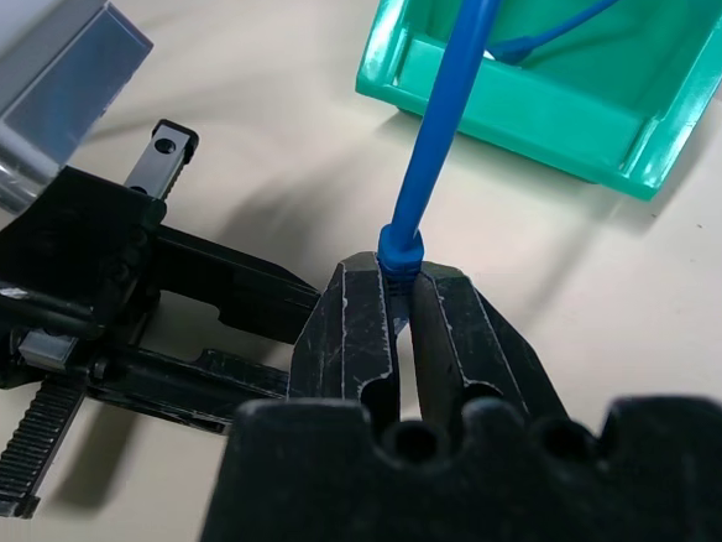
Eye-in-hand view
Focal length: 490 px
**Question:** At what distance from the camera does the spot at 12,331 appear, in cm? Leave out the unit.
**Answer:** 10.7

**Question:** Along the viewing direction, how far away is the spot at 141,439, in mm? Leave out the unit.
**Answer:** 139

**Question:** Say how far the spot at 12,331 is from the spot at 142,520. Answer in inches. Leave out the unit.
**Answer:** 2.3

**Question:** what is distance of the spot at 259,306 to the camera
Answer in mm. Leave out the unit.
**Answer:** 145

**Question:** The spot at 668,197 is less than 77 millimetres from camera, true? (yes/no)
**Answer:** no

